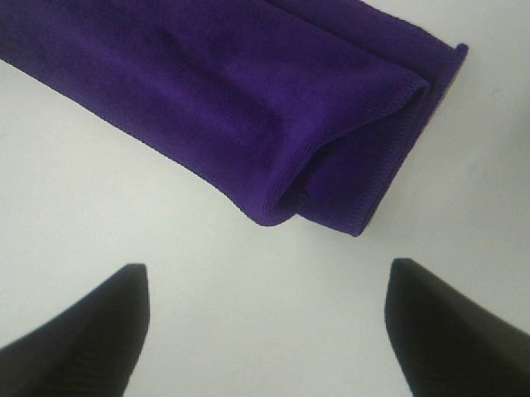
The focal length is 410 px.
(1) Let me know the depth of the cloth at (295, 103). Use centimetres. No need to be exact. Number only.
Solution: 22
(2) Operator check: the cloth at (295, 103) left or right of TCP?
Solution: right
